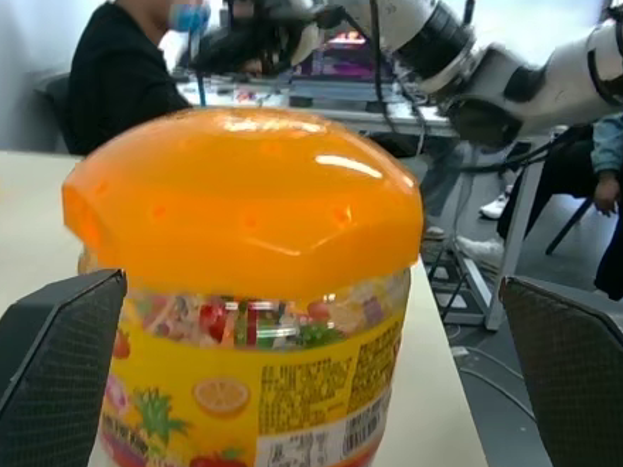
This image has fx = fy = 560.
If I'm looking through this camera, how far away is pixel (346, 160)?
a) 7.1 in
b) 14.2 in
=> a
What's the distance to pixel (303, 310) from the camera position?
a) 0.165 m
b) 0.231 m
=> a
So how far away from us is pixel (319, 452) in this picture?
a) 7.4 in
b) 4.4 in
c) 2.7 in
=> a
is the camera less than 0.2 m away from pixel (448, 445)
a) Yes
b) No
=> b
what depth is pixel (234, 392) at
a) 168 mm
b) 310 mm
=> a
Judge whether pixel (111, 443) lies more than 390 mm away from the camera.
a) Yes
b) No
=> b
